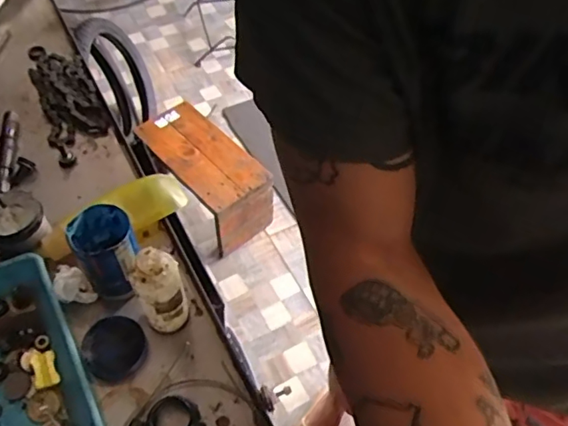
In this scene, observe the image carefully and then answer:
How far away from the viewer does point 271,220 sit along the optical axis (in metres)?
1.649

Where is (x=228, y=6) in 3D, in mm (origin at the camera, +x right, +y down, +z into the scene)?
(-240, -891, 2287)

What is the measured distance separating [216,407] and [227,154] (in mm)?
1089

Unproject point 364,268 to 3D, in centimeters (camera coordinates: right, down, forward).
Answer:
(4.6, 3.2, 30.5)

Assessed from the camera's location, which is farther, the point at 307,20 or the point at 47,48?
the point at 47,48

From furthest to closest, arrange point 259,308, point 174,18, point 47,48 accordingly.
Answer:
point 174,18
point 259,308
point 47,48

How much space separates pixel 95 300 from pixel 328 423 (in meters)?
0.888

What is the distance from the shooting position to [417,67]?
24.9 cm

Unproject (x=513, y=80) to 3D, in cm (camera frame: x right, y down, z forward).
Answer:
(10.2, -5.9, 23.4)

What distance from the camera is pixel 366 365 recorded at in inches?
10.90

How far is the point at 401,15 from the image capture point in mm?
231

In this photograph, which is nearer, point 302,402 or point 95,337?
point 95,337

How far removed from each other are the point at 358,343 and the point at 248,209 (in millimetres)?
1263

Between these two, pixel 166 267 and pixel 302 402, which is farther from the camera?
pixel 302 402

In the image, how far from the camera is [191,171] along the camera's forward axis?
147.7 cm

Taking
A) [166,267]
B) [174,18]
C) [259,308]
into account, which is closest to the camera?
[166,267]

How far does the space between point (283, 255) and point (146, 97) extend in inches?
30.15

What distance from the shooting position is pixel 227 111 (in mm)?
1913

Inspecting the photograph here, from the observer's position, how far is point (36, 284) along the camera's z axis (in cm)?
51.1

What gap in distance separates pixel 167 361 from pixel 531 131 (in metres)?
0.367

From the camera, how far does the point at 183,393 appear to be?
1.561 ft

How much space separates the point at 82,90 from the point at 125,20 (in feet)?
5.233

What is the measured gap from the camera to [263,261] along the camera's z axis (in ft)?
5.216
